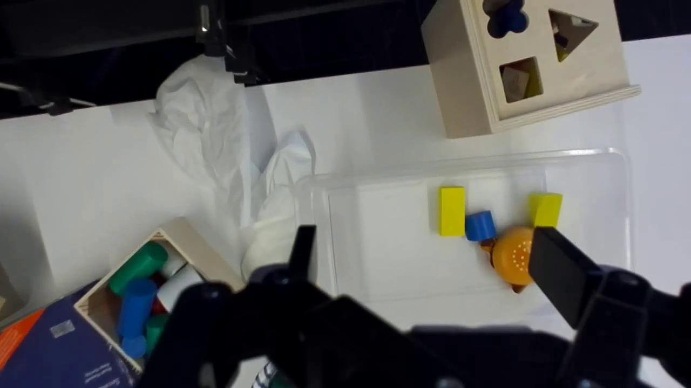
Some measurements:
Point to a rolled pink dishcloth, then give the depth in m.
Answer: can't see any rolled pink dishcloth
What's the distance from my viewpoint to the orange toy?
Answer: 0.467 m
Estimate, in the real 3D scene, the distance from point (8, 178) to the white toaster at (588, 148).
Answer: not in this picture
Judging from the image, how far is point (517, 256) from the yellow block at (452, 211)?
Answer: 0.090 m
